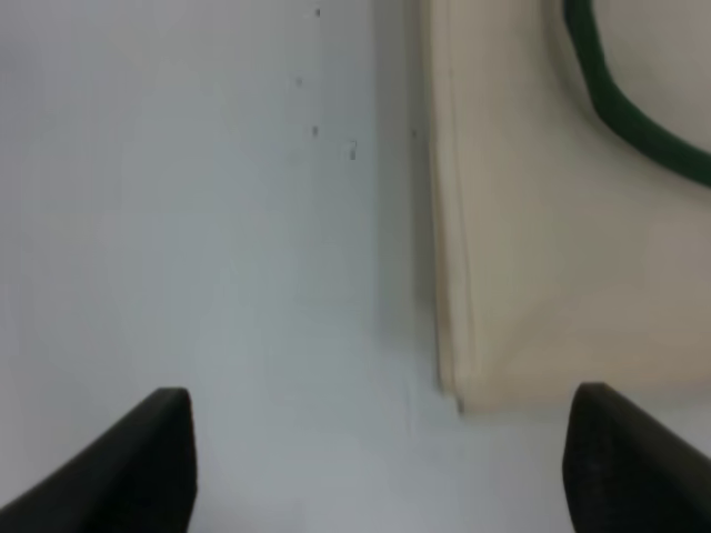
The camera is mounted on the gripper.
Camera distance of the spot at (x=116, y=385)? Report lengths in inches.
That's 14.3 in.
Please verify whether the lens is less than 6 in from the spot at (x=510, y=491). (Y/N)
N
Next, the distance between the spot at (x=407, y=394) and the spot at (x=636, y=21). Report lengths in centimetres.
Around 23.4 cm.
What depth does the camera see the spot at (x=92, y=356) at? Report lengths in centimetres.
That's 36.3 cm.
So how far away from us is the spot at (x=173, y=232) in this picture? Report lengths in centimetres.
Roughly 36.5 cm from the viewpoint.
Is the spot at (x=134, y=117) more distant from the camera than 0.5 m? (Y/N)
N
